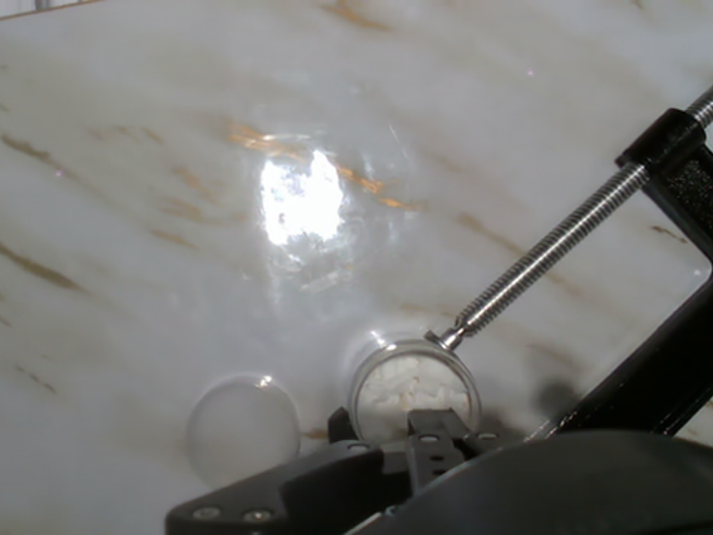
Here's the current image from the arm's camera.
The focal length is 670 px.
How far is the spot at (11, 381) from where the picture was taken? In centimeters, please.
39.2 cm
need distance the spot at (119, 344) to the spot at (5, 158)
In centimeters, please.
13.2 cm
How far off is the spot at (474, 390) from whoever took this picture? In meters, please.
0.344 m
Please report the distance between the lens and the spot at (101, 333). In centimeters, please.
39.5 cm
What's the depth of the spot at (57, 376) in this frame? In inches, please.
15.5 in
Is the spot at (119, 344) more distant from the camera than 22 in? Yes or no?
No
